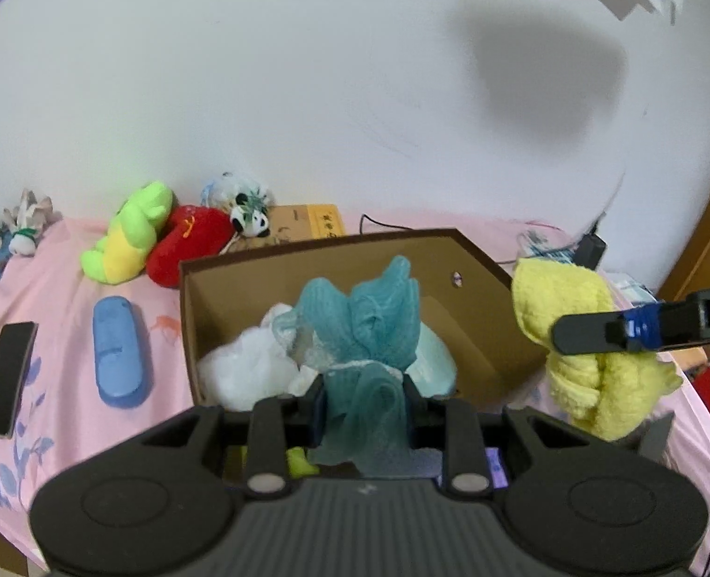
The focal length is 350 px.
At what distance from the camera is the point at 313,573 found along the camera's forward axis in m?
0.038

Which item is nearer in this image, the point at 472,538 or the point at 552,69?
the point at 472,538

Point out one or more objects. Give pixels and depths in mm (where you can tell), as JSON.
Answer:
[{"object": "green plush", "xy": [124, 239], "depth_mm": 372}, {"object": "pink bed", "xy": [56, 322]}, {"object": "red plush", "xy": [186, 249], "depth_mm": 408}, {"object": "brown cardboard box", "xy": [476, 322], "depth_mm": 402}, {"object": "teal bath pouf", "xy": [365, 322], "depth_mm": 128}, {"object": "blue slipper", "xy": [119, 350], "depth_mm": 293}]

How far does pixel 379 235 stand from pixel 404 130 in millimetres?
275

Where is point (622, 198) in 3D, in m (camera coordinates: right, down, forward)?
(0.743, -0.260, 0.740)

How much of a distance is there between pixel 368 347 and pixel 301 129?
47.3 centimetres

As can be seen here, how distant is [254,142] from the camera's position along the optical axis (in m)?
0.497

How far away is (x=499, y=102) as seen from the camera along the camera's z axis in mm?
526

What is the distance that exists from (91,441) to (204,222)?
314 millimetres

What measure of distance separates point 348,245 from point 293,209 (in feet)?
0.841

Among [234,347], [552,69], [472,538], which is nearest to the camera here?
[472,538]

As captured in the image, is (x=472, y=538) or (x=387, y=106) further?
(x=387, y=106)

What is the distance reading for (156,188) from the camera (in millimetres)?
443

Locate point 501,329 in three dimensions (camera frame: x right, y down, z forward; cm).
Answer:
(16.4, 4.5, 36.5)

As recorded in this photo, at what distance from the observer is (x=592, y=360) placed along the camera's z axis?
0.440ft

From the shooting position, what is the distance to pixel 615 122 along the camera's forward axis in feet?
1.893

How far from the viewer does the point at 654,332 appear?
104 millimetres

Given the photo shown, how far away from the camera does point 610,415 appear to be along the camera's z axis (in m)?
0.123
